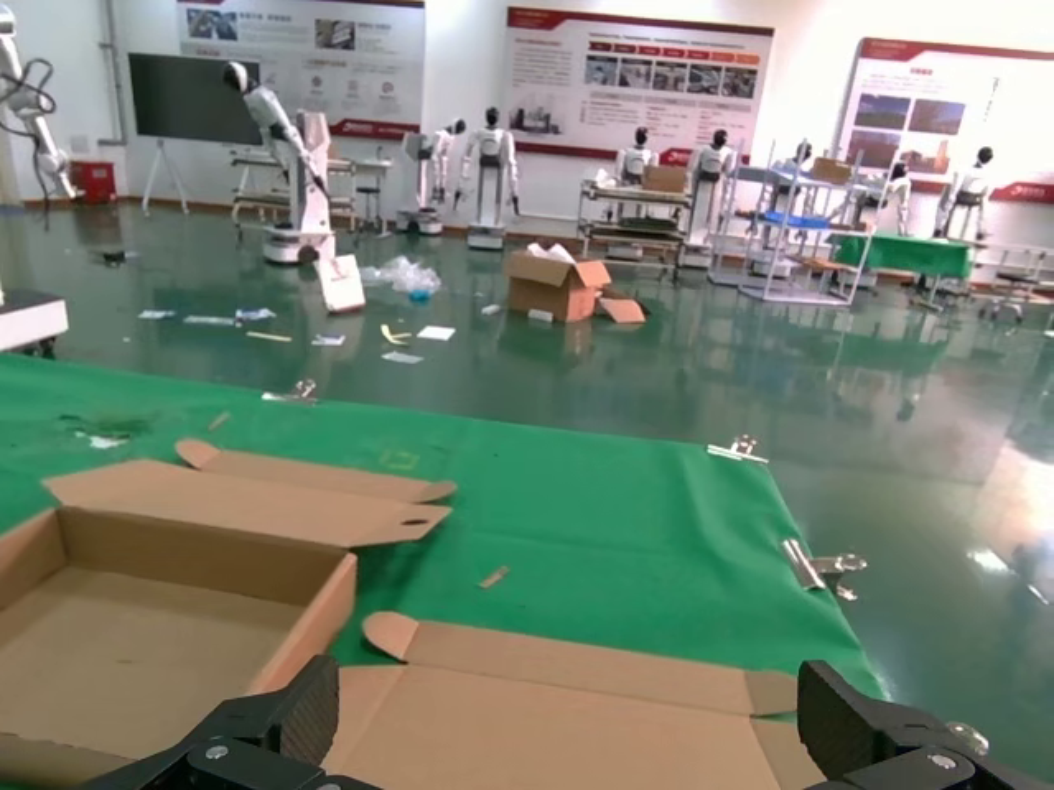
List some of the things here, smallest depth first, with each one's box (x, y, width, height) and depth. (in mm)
- open cardboard box: [324, 612, 499, 178], 408 mm
- open cardboard box: [0, 453, 450, 332], 487 mm
- green covered table: [0, 356, 879, 339], 620 mm
- white humanoid robot: [0, 5, 79, 352], 2774 mm
- open cardboard box: [504, 250, 107, 73], 4356 mm
- clear plastic bag: [361, 255, 80, 41], 5095 mm
- white humanoid robot: [224, 63, 142, 250], 5343 mm
- green covered table: [835, 234, 137, 46], 5648 mm
- white sign board: [838, 38, 216, 164], 5955 mm
- white humanoid robot: [934, 146, 59, 94], 5985 mm
- white humanoid robot: [687, 130, 48, 123], 6220 mm
- white sign board: [504, 7, 270, 158], 6362 mm
- black display screen: [128, 53, 134, 92], 6381 mm
- white humanoid robot: [614, 127, 45, 59], 6439 mm
- white sign board: [176, 0, 249, 140], 6568 mm
- red box: [71, 161, 44, 43], 6571 mm
- white humanoid robot: [455, 107, 64, 143], 6653 mm
- white humanoid robot: [397, 118, 69, 117], 6837 mm

